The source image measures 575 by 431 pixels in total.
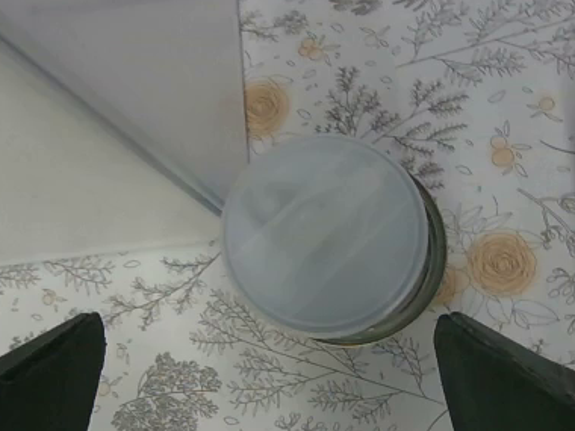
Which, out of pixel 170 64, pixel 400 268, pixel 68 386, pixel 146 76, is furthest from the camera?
pixel 170 64

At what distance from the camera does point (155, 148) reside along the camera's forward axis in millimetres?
215

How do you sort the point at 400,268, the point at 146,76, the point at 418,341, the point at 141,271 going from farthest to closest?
1. the point at 141,271
2. the point at 418,341
3. the point at 146,76
4. the point at 400,268

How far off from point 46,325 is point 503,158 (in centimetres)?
31.4

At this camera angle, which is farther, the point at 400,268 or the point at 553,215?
the point at 553,215

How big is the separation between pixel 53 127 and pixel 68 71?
29 mm

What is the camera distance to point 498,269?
1.155 feet

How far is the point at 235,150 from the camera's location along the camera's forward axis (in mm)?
355

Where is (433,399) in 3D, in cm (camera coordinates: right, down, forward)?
(8.5, 10.8, 34.2)

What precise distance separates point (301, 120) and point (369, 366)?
0.162m

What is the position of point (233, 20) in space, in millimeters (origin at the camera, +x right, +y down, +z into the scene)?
(-35, -127, 395)

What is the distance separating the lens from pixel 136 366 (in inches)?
14.72

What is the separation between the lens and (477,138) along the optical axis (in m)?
0.371

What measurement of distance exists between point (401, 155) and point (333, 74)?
70 millimetres

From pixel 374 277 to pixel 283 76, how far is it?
0.242m

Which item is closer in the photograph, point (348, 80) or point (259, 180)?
point (259, 180)

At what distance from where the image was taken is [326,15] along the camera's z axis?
0.404 metres

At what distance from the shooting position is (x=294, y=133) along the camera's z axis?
1.280 feet

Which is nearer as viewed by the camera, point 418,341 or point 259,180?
point 259,180

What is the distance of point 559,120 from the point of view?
365 millimetres

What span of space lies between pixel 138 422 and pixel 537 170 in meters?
0.292

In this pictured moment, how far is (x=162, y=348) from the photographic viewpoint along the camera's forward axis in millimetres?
374

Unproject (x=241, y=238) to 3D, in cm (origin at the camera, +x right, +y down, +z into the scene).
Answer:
(-1.5, 0.8, 19.7)
